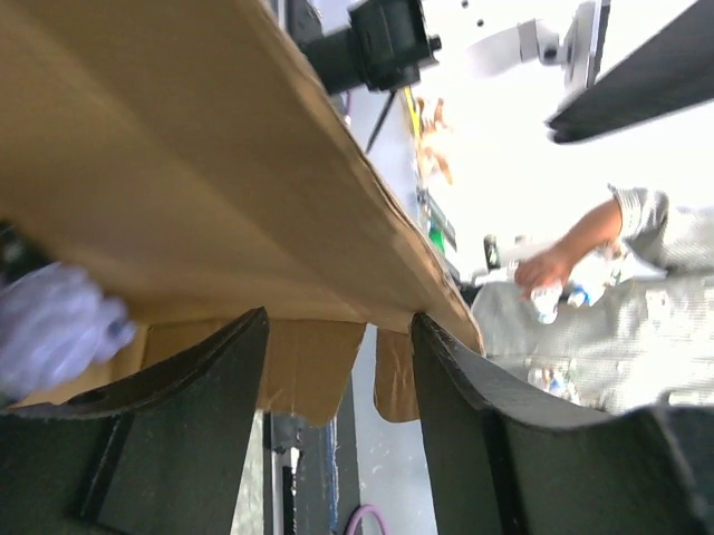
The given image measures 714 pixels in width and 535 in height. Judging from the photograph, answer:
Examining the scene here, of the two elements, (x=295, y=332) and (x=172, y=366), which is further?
(x=295, y=332)

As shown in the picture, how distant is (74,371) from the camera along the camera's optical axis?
169mm

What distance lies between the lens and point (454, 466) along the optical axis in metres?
0.085

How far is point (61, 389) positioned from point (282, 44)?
0.191 m

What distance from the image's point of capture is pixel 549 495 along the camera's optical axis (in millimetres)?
52

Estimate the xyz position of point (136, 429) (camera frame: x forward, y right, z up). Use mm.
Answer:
(62, -32, -23)

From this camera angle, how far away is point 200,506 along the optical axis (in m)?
0.088

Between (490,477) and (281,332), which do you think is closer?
(490,477)

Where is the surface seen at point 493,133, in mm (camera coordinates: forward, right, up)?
(1108, 352, 349)

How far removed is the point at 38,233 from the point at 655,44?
0.210 metres

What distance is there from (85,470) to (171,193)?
9.4 centimetres

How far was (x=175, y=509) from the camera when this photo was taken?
3.04 inches

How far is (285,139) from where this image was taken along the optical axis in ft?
0.334

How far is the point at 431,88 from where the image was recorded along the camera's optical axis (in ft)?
3.478

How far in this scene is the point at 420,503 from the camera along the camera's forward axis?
0.611m

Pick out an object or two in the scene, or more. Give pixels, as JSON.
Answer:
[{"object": "brown panel", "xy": [169, 168]}]

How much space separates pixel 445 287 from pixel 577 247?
102.9 centimetres

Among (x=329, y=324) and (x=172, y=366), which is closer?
(x=172, y=366)
